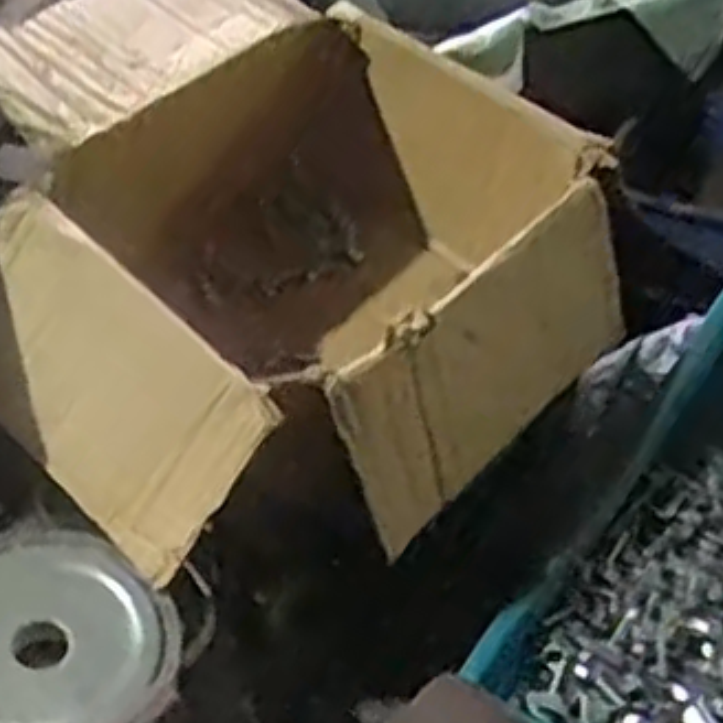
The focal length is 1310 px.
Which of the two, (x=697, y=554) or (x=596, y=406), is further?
(x=596, y=406)

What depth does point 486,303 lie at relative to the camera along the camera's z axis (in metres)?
0.86

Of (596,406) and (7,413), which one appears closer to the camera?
(7,413)

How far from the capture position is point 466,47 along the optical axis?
120.1 centimetres

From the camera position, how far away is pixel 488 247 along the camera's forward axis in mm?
1112

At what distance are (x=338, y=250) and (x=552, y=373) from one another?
200 mm

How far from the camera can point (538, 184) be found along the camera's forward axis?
1022 mm

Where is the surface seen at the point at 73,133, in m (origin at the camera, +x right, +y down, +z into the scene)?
(-0.195, -0.154, 0.891)

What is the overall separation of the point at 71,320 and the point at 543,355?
336 mm

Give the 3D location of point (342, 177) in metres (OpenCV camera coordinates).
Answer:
(-0.015, -0.144, 1.046)

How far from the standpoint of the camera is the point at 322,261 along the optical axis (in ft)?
3.41

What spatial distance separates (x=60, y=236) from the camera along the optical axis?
0.84 m

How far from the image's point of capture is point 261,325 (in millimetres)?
1007

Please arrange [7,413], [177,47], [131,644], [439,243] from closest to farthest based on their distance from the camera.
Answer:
[131,644] < [7,413] < [177,47] < [439,243]

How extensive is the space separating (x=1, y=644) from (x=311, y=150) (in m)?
0.47

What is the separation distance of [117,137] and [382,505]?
12.91 inches

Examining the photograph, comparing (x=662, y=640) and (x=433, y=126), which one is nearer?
(x=662, y=640)

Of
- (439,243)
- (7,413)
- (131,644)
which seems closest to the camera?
(131,644)

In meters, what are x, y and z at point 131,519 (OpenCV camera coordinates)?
(-0.143, 0.098, 0.806)

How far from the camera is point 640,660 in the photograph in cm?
86.7

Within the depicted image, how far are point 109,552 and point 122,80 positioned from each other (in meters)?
0.35

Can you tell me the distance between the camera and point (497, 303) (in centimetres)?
87.2

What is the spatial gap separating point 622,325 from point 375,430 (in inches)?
11.79
